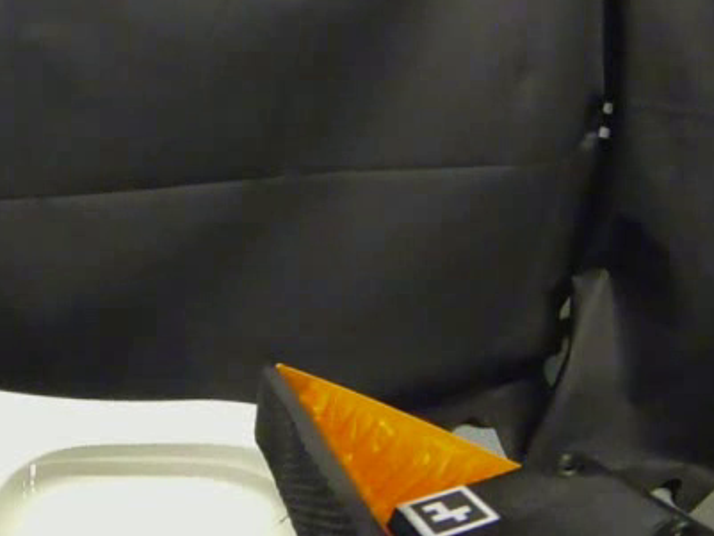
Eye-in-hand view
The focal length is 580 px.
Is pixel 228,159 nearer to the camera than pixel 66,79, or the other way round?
Pixel 66,79.

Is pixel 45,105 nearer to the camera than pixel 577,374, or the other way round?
Pixel 45,105.

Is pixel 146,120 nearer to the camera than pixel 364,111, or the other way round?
Pixel 146,120.

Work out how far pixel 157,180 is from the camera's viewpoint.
About 70.6cm.

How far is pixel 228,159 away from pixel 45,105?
About 25.0cm.

